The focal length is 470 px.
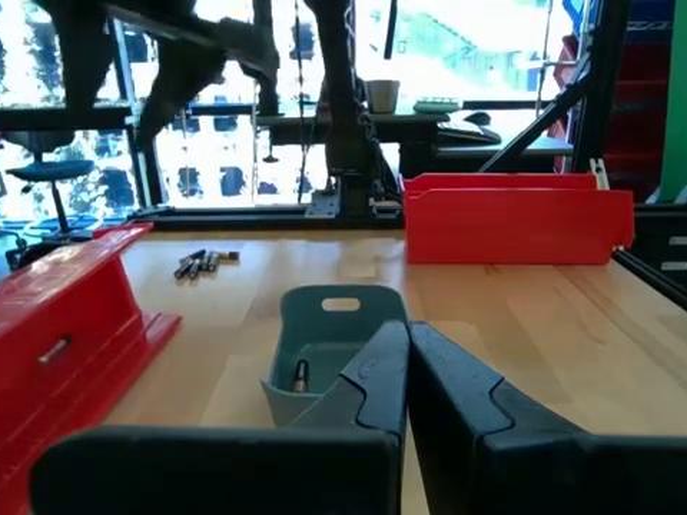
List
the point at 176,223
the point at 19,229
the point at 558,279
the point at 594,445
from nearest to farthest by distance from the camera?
the point at 594,445
the point at 558,279
the point at 176,223
the point at 19,229

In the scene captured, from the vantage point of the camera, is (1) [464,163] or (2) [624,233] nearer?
(2) [624,233]

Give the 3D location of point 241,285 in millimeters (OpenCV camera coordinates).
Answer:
(-131, 36, 595)

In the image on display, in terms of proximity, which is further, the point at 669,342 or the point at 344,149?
the point at 344,149

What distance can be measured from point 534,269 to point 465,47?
2.909m

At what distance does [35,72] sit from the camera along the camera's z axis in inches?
118.47

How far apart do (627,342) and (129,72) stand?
3.303 meters

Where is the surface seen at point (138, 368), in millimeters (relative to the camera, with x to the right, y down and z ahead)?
(-182, 99, 412)

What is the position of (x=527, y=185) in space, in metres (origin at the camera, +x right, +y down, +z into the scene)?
(0.263, -0.103, 0.657)

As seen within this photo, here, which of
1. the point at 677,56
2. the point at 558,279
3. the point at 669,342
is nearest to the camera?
the point at 669,342

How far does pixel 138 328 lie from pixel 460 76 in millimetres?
3155

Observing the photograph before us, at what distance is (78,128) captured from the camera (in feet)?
6.682

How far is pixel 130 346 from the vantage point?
0.433 m

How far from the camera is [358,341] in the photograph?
0.448 metres

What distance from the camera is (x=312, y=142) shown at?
106.5 cm

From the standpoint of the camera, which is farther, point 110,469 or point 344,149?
point 344,149

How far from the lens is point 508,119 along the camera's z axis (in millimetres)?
3242

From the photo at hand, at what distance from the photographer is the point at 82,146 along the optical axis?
125.13 inches

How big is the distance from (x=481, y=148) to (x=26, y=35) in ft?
10.355

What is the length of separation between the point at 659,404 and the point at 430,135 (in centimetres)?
84.9

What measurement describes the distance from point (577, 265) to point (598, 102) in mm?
270

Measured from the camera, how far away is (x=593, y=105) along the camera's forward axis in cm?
70.2

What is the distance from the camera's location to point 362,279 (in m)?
0.600
